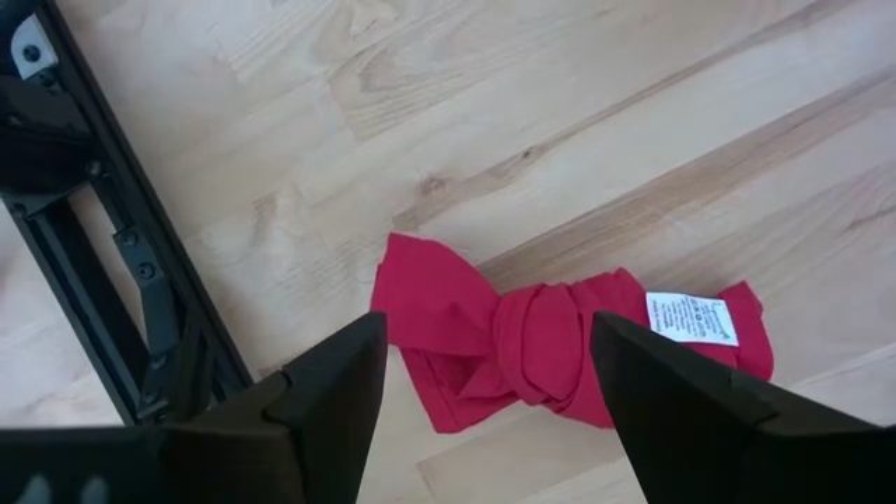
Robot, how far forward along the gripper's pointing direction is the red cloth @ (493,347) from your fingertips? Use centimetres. The red cloth @ (493,347): 10.4 centimetres.
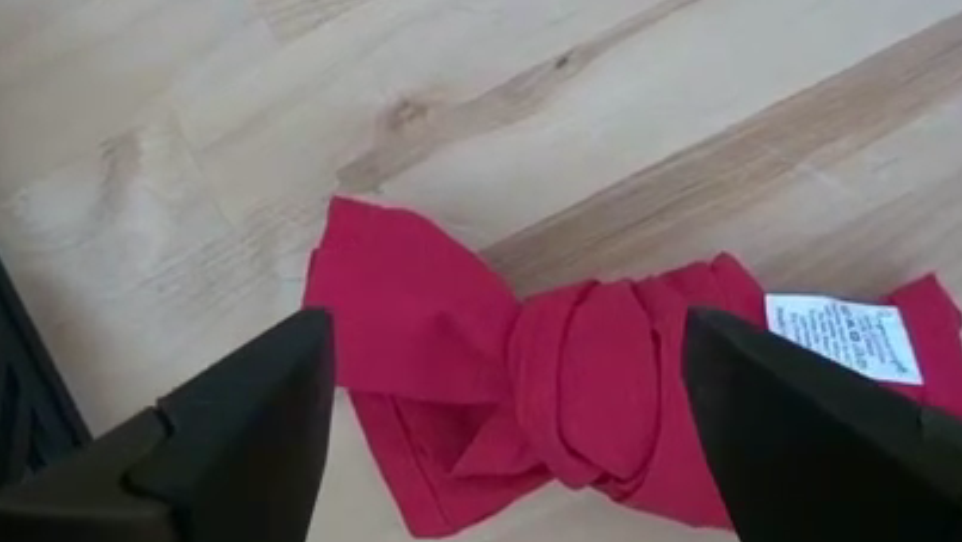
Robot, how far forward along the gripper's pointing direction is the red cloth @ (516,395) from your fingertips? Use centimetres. The red cloth @ (516,395): 9.8 centimetres.
